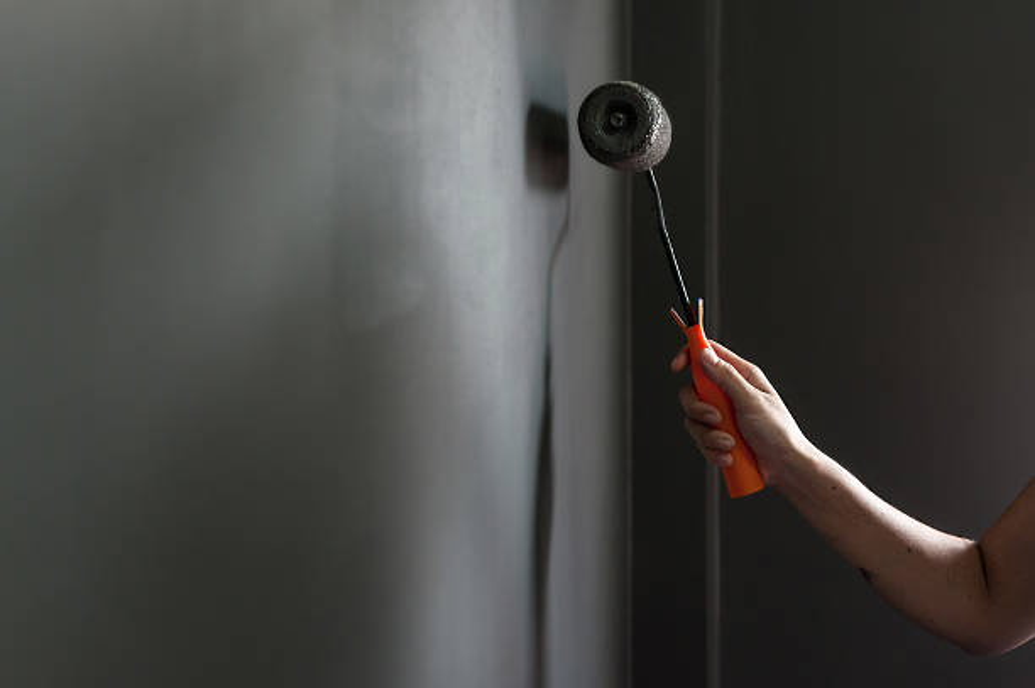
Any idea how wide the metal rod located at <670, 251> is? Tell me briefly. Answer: Around 0.6 centimeters across.
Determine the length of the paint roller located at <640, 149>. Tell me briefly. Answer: 30.6 centimeters, roughly.
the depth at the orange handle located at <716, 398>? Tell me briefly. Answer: Around 98.8 centimeters.
